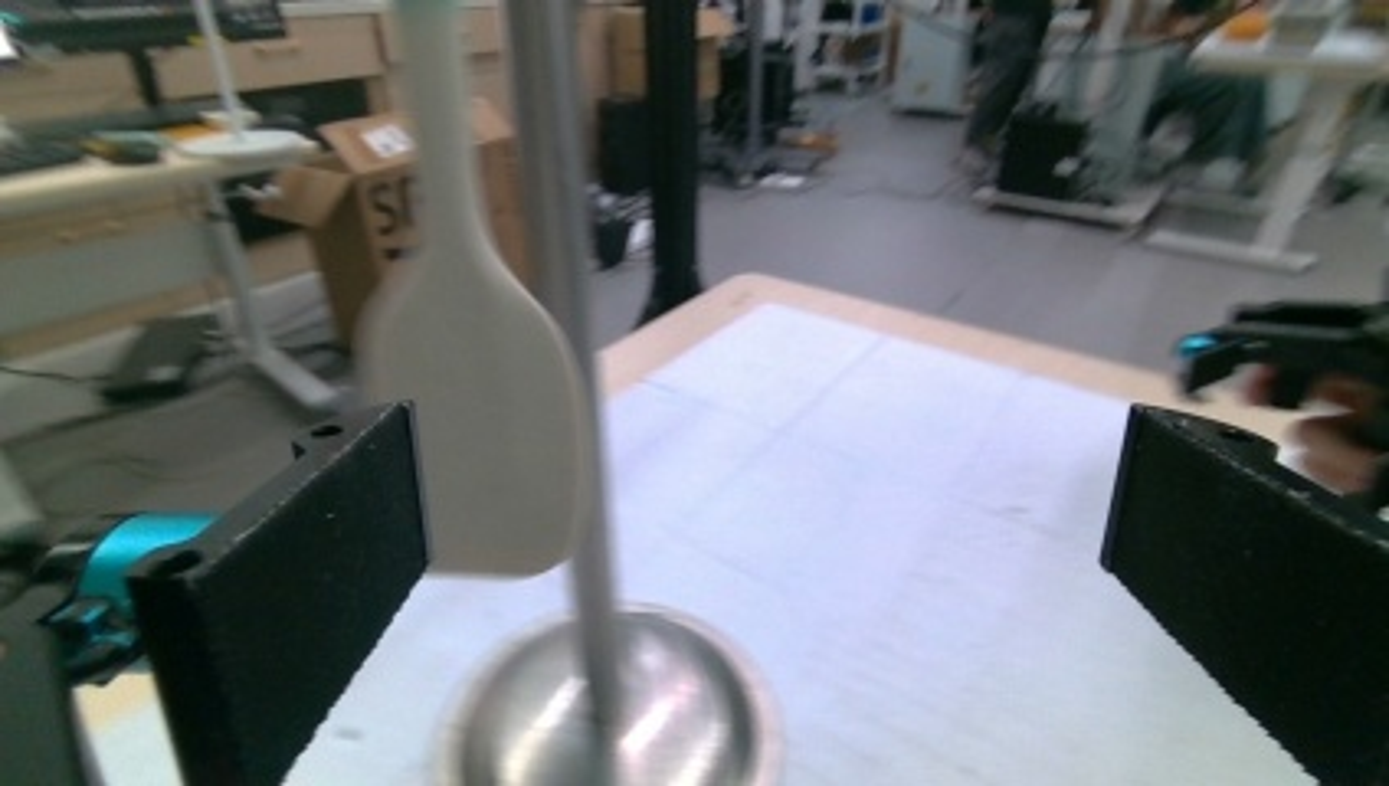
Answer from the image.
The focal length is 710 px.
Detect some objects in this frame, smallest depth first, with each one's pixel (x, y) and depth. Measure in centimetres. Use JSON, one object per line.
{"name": "metal pole", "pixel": [545, 63], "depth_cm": 18.4}
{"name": "metal bowl", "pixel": [696, 712], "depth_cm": 31.8}
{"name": "white desk", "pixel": [899, 519], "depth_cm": 44.0}
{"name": "white desk", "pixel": [90, 181], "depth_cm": 114.7}
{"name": "metal pole", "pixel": [663, 112], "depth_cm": 138.9}
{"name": "cardboard box", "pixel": [355, 201], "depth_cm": 164.8}
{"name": "white desk", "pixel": [1341, 63], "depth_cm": 233.3}
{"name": "metal pole", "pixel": [755, 80], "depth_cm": 375.9}

